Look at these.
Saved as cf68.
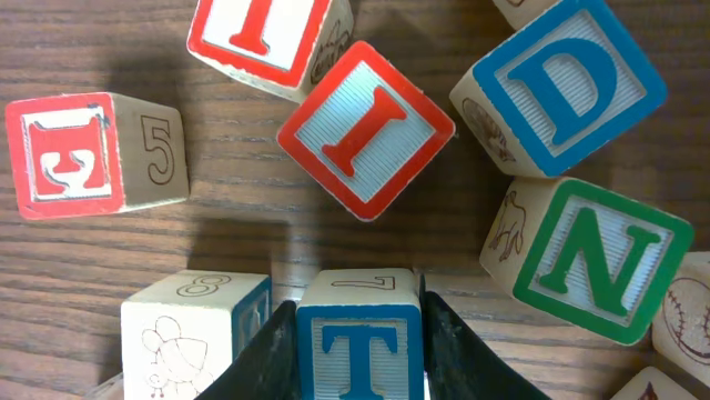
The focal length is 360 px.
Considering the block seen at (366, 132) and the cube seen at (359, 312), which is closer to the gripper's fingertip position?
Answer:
the cube
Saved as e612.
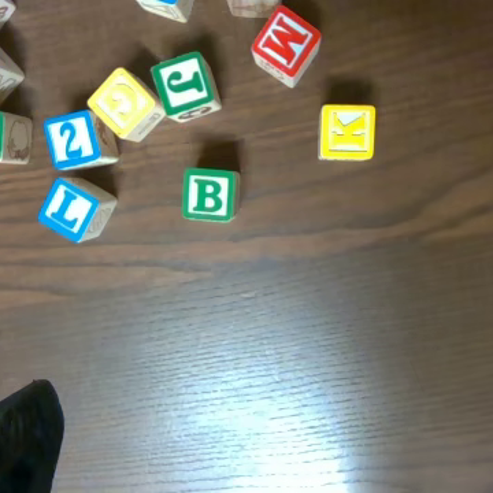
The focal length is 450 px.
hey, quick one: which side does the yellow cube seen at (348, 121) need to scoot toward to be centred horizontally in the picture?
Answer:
left
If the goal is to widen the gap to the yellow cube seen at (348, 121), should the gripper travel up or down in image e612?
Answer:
down
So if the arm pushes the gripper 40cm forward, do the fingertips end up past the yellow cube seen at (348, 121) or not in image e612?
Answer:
yes
